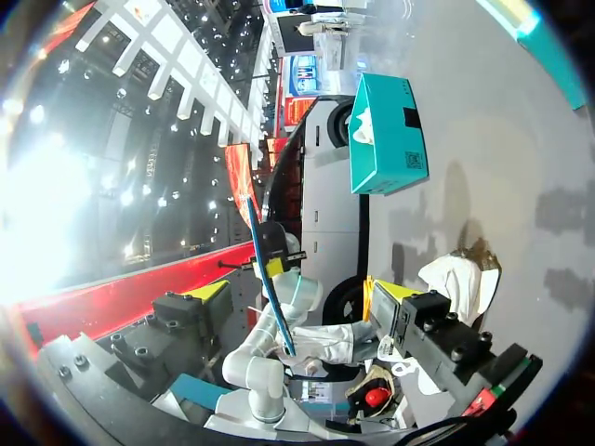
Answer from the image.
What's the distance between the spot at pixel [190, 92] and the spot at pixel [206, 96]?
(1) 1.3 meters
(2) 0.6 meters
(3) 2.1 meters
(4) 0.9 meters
4
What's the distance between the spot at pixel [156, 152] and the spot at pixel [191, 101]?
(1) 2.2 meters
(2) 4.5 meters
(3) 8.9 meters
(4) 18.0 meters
1
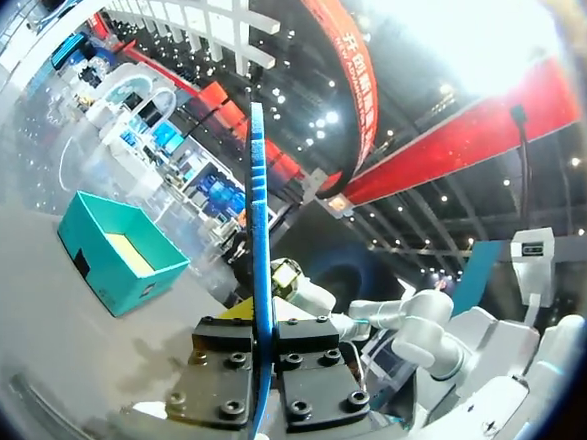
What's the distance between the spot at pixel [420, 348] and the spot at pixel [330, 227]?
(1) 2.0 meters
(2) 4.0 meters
1
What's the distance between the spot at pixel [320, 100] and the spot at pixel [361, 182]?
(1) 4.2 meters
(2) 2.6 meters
2
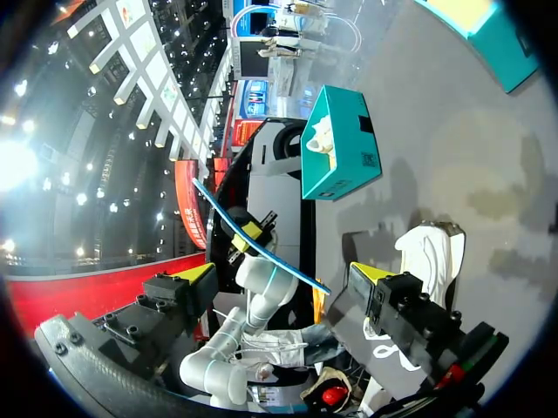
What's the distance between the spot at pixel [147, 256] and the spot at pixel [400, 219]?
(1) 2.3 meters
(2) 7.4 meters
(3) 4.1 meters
2
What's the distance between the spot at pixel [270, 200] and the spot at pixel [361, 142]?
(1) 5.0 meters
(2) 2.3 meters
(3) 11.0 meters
2
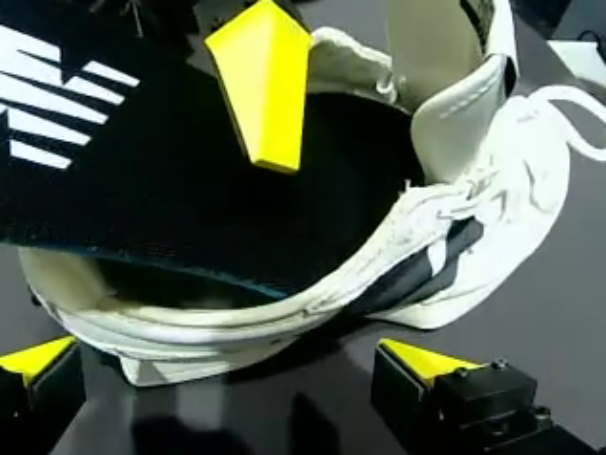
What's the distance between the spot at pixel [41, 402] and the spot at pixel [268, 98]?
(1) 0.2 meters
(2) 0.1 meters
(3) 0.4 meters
2
